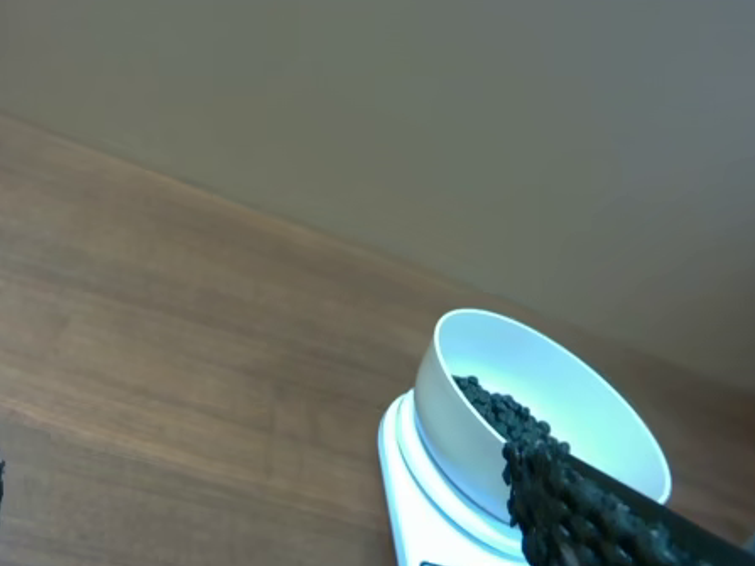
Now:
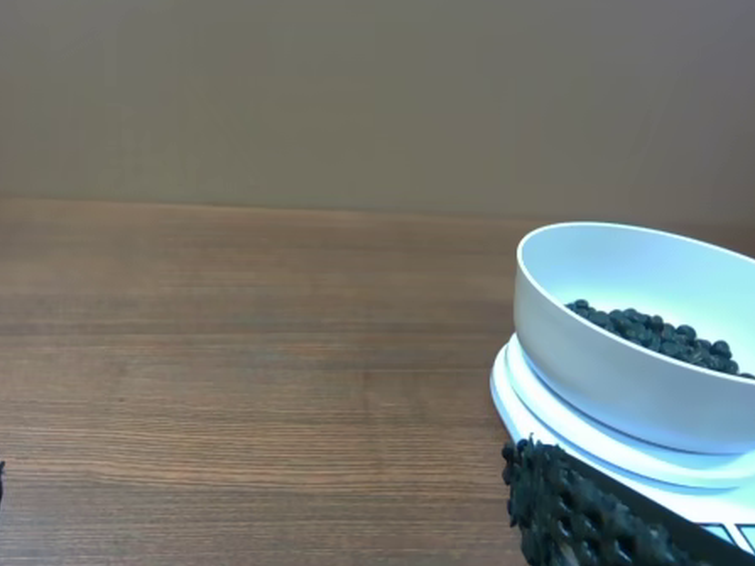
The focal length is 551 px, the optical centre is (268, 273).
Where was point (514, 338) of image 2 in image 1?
[410, 393]
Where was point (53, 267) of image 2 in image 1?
[17, 199]
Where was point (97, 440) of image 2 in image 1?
[27, 383]
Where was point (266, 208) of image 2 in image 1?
[231, 201]
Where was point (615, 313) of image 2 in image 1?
[496, 396]
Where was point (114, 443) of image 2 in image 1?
[41, 390]
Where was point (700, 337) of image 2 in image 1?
[552, 434]
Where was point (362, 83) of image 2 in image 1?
[354, 119]
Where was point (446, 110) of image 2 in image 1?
[418, 168]
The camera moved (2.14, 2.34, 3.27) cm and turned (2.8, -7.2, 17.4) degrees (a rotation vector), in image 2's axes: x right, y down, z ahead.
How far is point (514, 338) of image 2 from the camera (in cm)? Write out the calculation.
Match in image 1: (410, 393)
Lens distortion: small
Corrected for the turn = (410, 393) rotated by (-2.8, 7.2, -17.4) degrees = (523, 366)
Parallax in y = 366 - 338 = 28 px
Pixels from centre = 366 - 273 = 93 px
Depth = (focal length · move down - pixels from centre · move ahead) / parallax = (551 · 2.34 - 93 · 3.27) / 28 = (1289.34 - 304.11) / 28 = 985.23 / 28 = 35.2 cm
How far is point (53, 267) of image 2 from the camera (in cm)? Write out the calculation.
Match in image 1: (17, 199)
Lens distortion: small
Corrected for the turn = (17, 199) rotated by (-2.8, 7.2, -17.4) degrees = (90, 293)
Parallax in x = 90 - 53 = 37 px
Pixels from centre = 90 - 268 = -178 px
Depth = (focal length · move right - pixels from centre · move ahead) / parallax = (551 · 2.14 - (-178) · 3.27) / 37 = (1179.14 - (-582.06)) / 37 = 1761.2 / 37 = 47.6 cm
